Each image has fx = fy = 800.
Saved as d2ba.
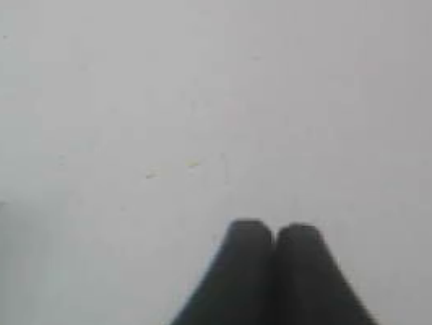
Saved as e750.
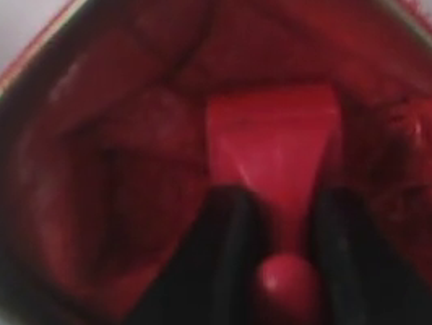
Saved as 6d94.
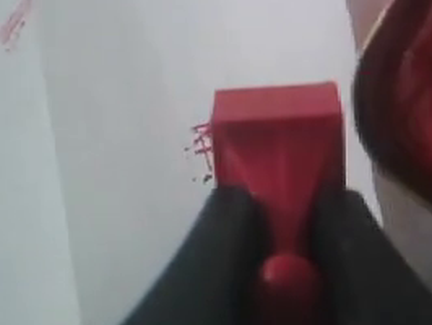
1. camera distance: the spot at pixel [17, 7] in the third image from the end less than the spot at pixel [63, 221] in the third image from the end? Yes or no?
no
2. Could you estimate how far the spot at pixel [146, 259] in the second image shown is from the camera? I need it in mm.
136
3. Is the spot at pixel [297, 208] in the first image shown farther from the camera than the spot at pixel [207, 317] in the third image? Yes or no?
yes
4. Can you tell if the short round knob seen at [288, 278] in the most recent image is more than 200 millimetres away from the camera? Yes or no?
no
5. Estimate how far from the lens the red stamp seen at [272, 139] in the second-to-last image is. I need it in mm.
114
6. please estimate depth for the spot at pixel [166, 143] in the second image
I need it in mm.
131
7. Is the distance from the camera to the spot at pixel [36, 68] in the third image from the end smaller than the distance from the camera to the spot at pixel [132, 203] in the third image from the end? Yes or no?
no
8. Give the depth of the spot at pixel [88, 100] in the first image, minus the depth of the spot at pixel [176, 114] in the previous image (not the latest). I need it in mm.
309
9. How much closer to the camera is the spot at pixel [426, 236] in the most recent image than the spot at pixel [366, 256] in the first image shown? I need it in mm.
124
